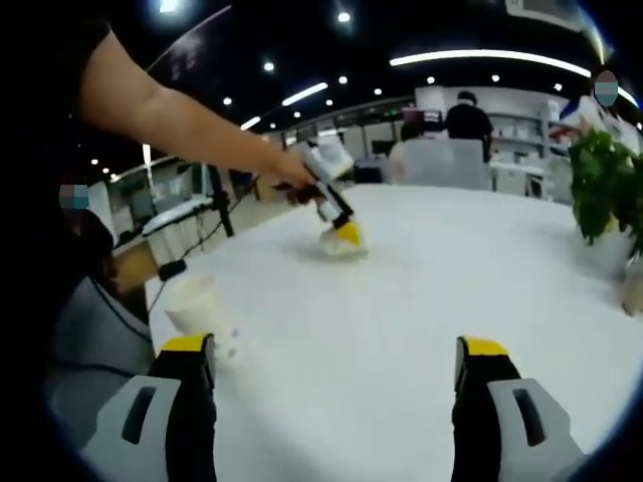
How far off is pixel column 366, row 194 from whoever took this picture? 98.8 centimetres
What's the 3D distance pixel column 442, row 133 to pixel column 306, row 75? 291.6 centimetres
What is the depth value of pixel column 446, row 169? 94.1 centimetres
